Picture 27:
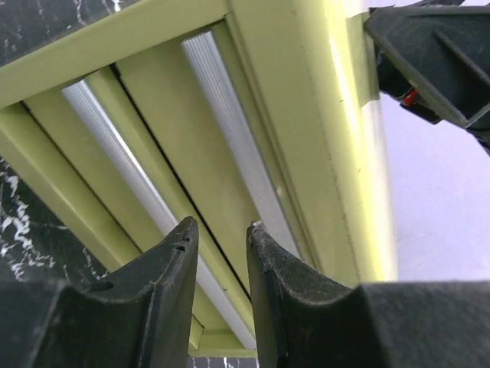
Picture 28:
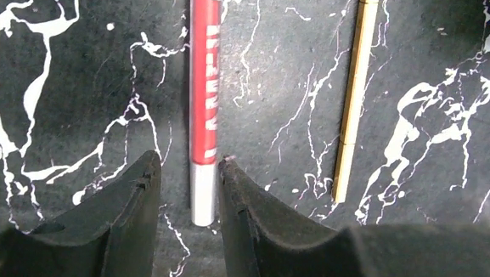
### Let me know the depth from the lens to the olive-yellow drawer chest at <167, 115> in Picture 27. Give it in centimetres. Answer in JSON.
{"value_cm": 15.5}

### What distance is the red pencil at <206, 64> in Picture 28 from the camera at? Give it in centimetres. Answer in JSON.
{"value_cm": 15.4}

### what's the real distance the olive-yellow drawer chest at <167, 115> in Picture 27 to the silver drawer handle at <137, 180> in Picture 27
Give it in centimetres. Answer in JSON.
{"value_cm": 4.0}

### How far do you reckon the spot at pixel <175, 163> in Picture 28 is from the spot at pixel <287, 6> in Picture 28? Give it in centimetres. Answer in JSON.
{"value_cm": 9.4}

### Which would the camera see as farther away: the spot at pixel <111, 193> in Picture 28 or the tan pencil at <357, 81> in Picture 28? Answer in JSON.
{"value": "tan pencil at <357, 81> in Picture 28"}

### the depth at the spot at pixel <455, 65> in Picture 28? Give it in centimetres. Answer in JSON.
{"value_cm": 20.6}

